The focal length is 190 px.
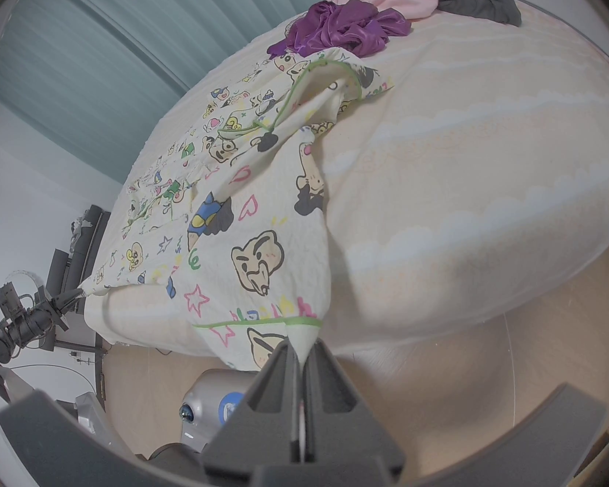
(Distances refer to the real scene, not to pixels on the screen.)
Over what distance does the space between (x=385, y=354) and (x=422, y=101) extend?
51.5cm

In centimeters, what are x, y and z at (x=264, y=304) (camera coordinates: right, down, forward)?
(-2.3, 3.6, 10.8)

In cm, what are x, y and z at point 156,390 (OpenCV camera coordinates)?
(-80.2, 81.3, 70.8)

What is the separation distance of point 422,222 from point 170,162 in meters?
0.435

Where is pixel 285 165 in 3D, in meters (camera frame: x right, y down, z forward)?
(-0.014, -0.058, 0.134)

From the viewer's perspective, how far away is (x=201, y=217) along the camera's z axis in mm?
154

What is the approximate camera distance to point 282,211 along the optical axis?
125 mm

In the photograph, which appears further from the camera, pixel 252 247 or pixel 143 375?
pixel 143 375

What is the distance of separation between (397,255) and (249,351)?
0.354 feet

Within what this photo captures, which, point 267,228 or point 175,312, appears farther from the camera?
point 175,312

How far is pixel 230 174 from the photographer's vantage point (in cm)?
14.5

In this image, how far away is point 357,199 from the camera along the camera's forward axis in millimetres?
114

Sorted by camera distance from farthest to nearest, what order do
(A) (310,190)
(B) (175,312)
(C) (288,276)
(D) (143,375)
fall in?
1. (D) (143,375)
2. (B) (175,312)
3. (A) (310,190)
4. (C) (288,276)

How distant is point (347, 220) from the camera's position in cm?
11.2

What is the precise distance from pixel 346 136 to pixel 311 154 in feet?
0.104

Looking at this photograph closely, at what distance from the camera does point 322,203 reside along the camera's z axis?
11.7 centimetres

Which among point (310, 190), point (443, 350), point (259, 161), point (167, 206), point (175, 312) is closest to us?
point (310, 190)

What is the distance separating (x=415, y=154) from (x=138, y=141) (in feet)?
7.359

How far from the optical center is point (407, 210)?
0.334ft

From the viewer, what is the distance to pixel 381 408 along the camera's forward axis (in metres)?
0.369

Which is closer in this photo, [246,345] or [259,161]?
[246,345]

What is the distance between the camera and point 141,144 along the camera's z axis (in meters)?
1.343

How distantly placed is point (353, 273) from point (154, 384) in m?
1.321
